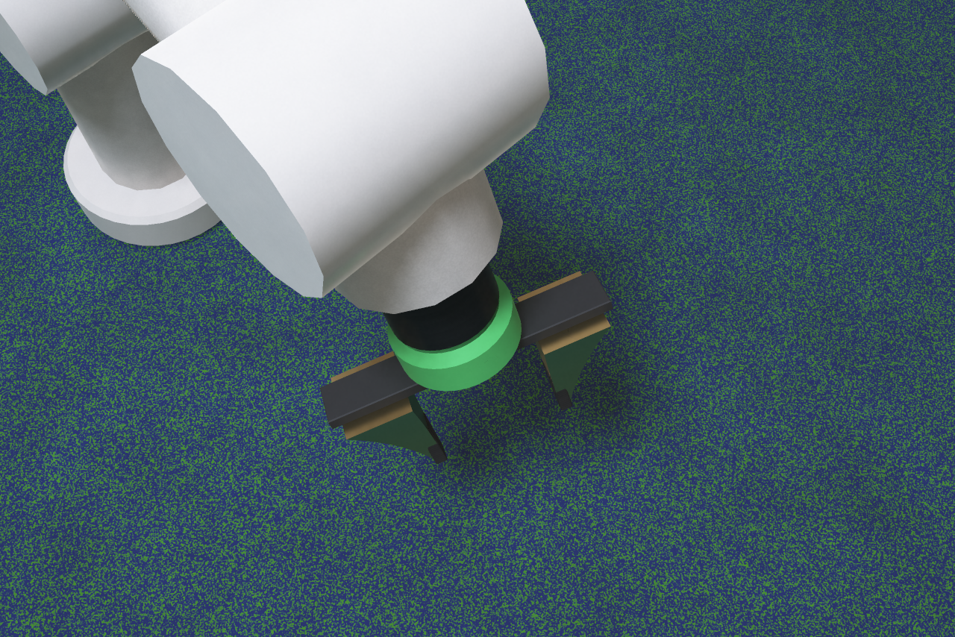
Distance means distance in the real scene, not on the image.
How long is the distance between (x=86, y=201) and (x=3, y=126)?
0.13 metres

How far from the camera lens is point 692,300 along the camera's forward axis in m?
0.65

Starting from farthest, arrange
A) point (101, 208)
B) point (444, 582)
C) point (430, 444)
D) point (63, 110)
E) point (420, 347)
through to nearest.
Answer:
1. point (63, 110)
2. point (101, 208)
3. point (444, 582)
4. point (430, 444)
5. point (420, 347)

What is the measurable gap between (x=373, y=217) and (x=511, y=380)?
347 millimetres

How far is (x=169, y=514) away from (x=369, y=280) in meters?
0.32

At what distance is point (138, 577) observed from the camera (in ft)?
1.83

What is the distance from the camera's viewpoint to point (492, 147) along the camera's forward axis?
31.2cm

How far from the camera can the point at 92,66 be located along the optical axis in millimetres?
527

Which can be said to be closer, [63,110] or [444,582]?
[444,582]

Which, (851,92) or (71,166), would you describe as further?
(851,92)

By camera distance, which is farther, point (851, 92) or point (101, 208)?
point (851, 92)

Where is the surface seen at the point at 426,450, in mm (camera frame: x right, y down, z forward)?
(-24, 63, 450)

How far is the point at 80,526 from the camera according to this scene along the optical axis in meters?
0.57

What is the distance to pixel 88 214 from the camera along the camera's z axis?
2.118ft

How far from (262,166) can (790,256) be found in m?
0.50

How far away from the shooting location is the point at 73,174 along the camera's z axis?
0.64 m

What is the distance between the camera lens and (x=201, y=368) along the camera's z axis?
0.62 m

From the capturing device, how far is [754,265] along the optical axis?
66.5 centimetres

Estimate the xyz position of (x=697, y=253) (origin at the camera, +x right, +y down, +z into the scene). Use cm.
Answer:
(15.6, -4.6, 66.8)

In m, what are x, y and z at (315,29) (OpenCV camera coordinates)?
(-0.046, -0.082, 0.268)

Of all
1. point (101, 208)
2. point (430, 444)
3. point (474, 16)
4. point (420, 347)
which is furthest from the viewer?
point (101, 208)

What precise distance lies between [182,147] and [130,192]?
0.35 metres

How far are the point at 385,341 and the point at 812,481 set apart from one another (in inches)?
11.37
